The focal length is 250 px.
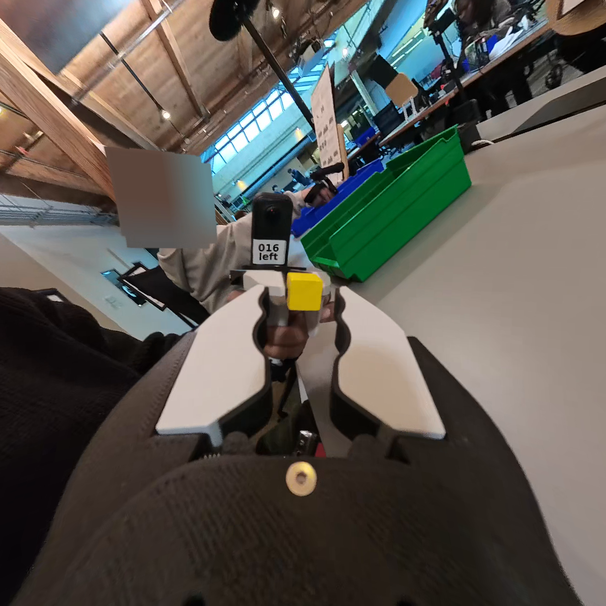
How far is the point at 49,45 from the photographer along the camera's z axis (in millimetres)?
1590

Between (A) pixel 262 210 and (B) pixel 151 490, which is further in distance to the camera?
(A) pixel 262 210

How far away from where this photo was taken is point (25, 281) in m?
3.028

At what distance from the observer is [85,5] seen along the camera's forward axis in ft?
5.134

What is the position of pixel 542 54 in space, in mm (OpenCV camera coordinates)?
(1305, -1359, 1388)

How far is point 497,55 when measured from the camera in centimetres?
156.2

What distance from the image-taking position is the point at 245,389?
0.073 m

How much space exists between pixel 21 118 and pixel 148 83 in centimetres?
178.8

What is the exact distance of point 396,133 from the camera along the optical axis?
256.6 centimetres

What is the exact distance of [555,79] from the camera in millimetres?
1352

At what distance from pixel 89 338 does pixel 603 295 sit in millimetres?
510

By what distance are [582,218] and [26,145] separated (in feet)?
14.547

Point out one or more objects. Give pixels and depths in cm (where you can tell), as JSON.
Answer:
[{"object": "blue bin", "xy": [331, 203]}, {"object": "board", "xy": [324, 121], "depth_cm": 120.4}]

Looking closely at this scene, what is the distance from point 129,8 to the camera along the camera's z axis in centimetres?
271.9

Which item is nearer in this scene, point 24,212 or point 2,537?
point 2,537

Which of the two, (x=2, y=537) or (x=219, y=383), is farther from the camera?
(x=2, y=537)

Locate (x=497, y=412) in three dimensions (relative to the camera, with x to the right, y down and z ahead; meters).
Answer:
(0.130, 0.073, 0.169)

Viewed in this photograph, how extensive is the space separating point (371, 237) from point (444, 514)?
0.413 meters
